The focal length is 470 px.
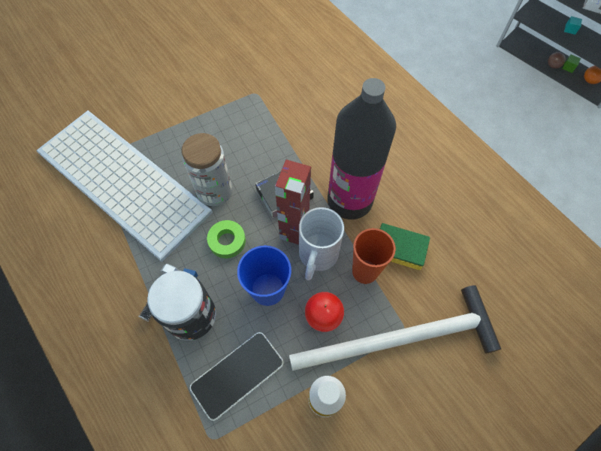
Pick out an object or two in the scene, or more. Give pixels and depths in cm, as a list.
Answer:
- bottle (327, 396): 64.5 cm
- sponge (408, 246): 83.0 cm
- jar (207, 168): 77.4 cm
- hammer (409, 335): 76.4 cm

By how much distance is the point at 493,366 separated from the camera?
30.30 inches

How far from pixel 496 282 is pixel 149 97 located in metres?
0.79

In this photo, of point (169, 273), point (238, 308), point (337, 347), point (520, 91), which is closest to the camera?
point (169, 273)

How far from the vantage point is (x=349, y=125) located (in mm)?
661

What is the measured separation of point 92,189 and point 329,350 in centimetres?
53.2

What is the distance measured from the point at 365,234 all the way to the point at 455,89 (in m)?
1.51

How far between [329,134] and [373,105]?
1.112 feet

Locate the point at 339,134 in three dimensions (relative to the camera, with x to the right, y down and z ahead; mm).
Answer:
(57, -132, 679)

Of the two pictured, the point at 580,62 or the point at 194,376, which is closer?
the point at 194,376

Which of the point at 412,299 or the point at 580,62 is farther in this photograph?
the point at 580,62

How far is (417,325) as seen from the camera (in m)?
0.78

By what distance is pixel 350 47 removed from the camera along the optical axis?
3.488ft

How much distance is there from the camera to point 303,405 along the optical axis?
2.439 feet

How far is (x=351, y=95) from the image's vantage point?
3.300 ft

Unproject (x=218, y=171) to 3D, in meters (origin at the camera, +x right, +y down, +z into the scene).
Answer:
(-0.138, -0.092, 0.793)

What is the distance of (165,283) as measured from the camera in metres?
0.70

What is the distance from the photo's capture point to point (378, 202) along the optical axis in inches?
35.30
